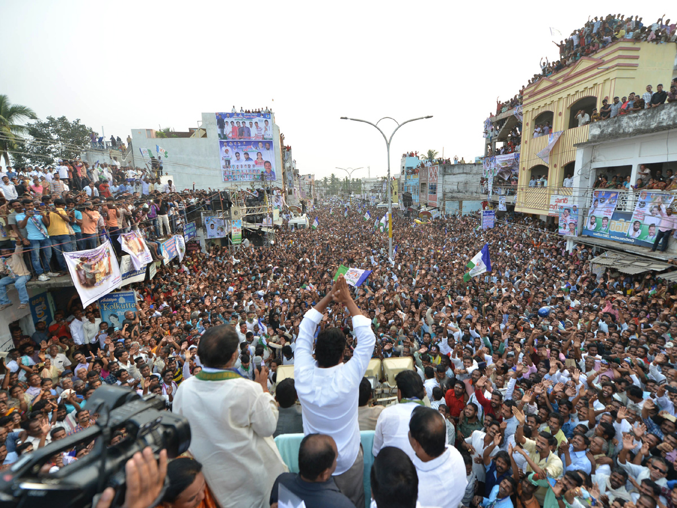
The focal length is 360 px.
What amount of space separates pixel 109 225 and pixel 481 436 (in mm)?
9251

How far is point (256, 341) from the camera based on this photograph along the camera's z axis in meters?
7.43

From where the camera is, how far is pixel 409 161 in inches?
2200

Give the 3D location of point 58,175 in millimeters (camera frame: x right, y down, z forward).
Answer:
(-9961, -2804, 12695)

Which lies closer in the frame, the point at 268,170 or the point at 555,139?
the point at 555,139

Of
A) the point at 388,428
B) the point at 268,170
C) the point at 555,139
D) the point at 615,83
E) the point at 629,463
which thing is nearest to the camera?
the point at 388,428

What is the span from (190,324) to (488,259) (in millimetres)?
8439

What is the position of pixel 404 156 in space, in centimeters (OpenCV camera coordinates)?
(1066, -1587, 5778)

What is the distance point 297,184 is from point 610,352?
197ft

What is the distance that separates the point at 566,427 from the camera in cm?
446

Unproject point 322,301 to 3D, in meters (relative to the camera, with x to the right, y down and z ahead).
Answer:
(-0.11, 0.33, 2.50)

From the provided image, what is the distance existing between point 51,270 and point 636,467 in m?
10.2

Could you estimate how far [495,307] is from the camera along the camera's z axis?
916 cm

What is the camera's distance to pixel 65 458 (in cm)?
381

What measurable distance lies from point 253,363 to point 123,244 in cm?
537

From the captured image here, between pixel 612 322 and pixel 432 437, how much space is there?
294 inches

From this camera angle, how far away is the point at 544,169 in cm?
2222

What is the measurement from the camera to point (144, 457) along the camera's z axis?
45.6 inches

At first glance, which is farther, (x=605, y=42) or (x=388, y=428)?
(x=605, y=42)

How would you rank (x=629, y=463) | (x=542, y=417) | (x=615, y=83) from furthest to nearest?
(x=615, y=83) > (x=542, y=417) > (x=629, y=463)

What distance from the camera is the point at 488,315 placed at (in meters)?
9.02

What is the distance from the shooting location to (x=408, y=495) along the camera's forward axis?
5.53 feet

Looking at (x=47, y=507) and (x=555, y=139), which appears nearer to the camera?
(x=47, y=507)
